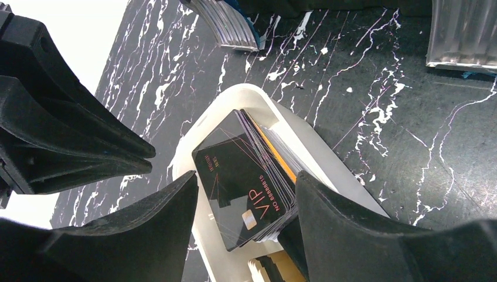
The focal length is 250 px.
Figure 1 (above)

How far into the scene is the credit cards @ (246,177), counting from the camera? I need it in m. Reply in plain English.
In camera coordinates, the credit cards @ (246,177) have a depth of 0.172 m.
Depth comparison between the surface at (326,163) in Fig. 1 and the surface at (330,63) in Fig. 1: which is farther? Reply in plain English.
Between the surface at (326,163) in Fig. 1 and the surface at (330,63) in Fig. 1, the greater distance from the camera belongs to the surface at (330,63) in Fig. 1.
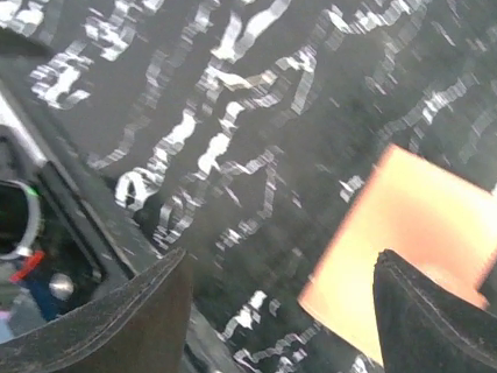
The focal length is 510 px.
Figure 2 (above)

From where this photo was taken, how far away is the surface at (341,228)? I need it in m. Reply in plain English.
The distance from the camera to the surface at (341,228) is 0.299 m.
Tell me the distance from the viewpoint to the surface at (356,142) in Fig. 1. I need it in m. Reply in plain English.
The range from the camera to the surface at (356,142) in Fig. 1 is 0.202 m.
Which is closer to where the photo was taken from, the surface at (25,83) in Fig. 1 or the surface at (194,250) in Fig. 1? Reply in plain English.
Comparing the surface at (25,83) in Fig. 1 and the surface at (194,250) in Fig. 1, the smaller distance from the camera belongs to the surface at (25,83) in Fig. 1.
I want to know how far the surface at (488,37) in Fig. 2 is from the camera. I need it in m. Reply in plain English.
The surface at (488,37) in Fig. 2 has a depth from the camera of 0.267 m.
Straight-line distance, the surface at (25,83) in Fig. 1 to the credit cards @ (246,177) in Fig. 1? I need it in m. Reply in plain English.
The 3D distance between the surface at (25,83) in Fig. 1 and the credit cards @ (246,177) in Fig. 1 comes to 0.139 m.
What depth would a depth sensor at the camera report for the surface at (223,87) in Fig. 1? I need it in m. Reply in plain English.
The scene depth at the surface at (223,87) in Fig. 1 is 0.308 m.
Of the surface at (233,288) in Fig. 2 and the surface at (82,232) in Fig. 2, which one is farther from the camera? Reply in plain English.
Depth comparison of the surface at (82,232) in Fig. 2 and the surface at (233,288) in Fig. 2: the farther is the surface at (82,232) in Fig. 2.
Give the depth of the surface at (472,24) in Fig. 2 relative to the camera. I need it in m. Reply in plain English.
By my estimate, the surface at (472,24) in Fig. 2 is 0.273 m from the camera.
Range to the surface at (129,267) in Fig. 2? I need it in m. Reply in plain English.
Measured from the camera, the surface at (129,267) in Fig. 2 is 0.389 m away.
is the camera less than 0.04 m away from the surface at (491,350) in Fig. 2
nope
